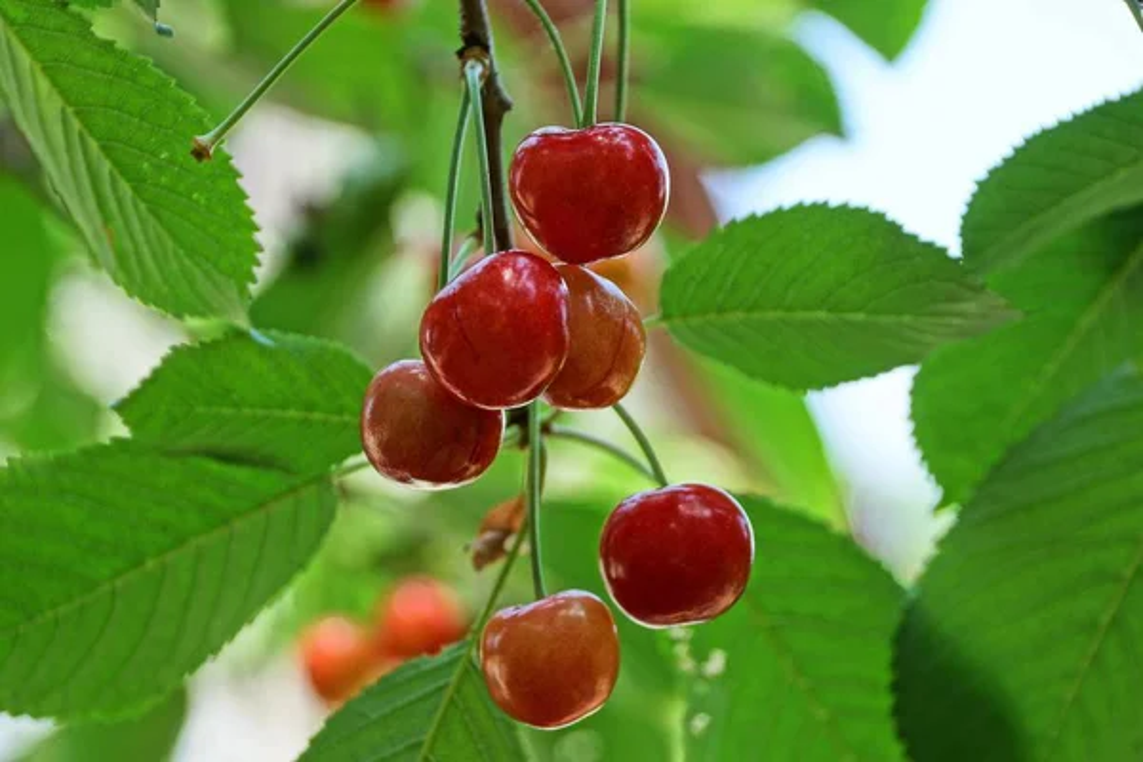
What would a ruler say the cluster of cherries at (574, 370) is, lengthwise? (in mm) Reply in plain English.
around 79 millimetres

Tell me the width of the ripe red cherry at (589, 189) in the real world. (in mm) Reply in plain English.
Close to 21 millimetres.

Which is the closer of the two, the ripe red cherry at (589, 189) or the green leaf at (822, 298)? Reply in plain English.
Pretty sure it's the ripe red cherry.

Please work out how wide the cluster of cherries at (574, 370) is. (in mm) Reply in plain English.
Probably around 51 millimetres.

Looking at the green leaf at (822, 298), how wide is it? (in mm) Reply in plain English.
28 millimetres, roughly.

